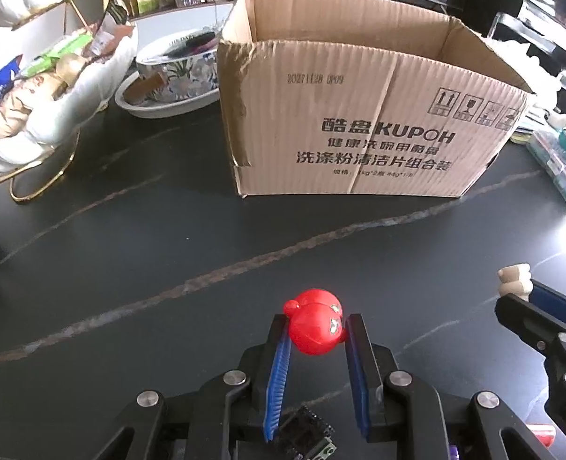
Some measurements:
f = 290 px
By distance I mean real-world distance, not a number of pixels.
**Question:** How far are the point at 424,311 and the point at 334,220 from each other? A rough figure will do.
**Answer:** 110 mm

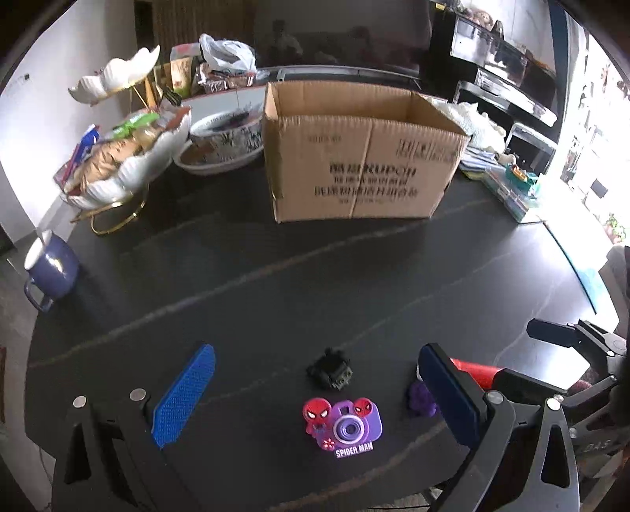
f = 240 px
**Question:** How far are the point at 490,198 and the point at 268,173 from each other? A rough figure will do.
**Answer:** 447 mm

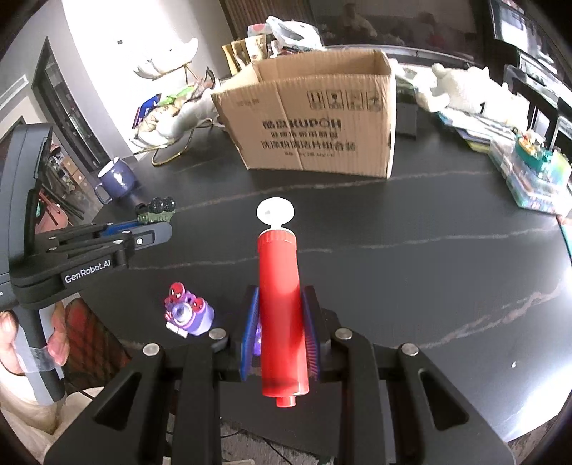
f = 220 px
**Question:** How far are the point at 232,195 and the point at 120,322 from each other? A rough figure will do.
**Answer:** 267 mm

